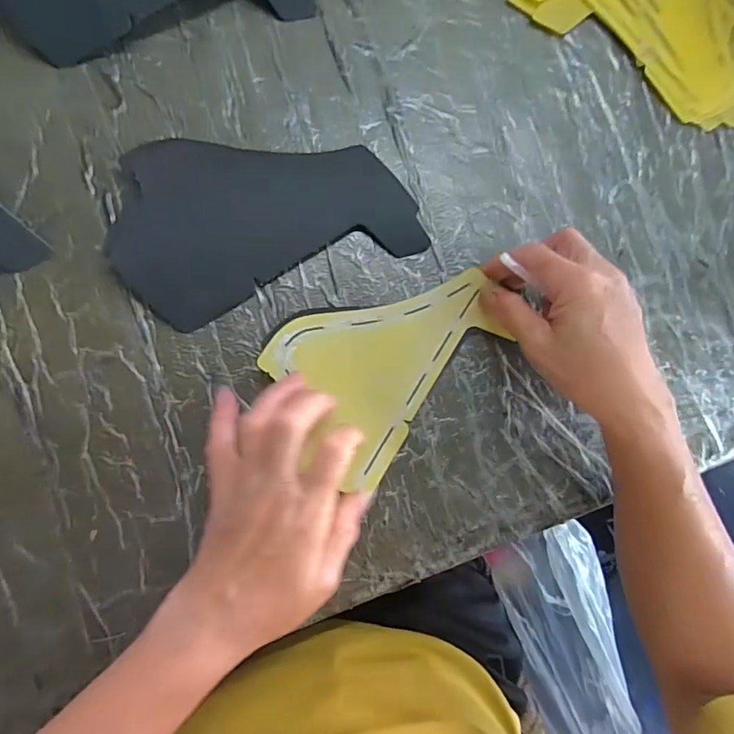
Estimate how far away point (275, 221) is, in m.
0.32
